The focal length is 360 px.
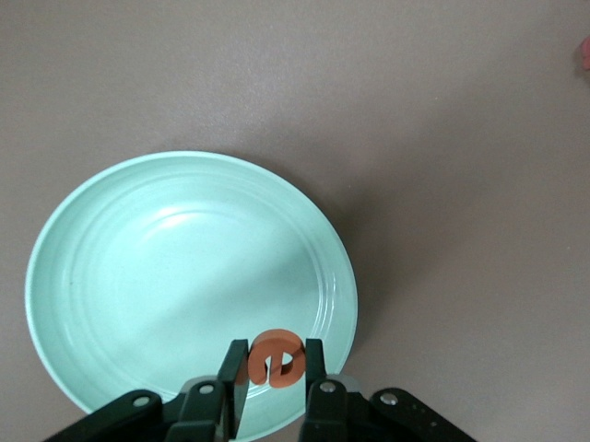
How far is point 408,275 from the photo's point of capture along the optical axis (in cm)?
24.9

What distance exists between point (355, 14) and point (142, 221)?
18.0cm

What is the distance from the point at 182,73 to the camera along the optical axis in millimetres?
211

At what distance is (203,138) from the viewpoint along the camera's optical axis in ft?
0.723

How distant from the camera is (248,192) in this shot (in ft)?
0.704

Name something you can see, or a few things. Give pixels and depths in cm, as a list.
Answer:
- green plate [167,277]: 23.2 cm

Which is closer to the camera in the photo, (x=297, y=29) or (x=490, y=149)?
(x=297, y=29)

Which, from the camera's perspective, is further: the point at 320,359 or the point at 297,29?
the point at 297,29

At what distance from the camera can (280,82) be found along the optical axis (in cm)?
21.6

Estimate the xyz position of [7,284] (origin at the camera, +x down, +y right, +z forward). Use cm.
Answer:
(3.9, -19.1, 23.4)

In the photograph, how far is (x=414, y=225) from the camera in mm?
241

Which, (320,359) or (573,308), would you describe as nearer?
(320,359)

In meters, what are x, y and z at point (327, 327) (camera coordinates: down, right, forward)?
(0.068, 0.020, 0.239)

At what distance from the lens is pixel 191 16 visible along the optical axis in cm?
20.5

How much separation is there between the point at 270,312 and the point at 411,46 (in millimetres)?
192

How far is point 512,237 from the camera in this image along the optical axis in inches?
9.75

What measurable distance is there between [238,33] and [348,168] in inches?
4.11

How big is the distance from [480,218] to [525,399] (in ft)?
0.510
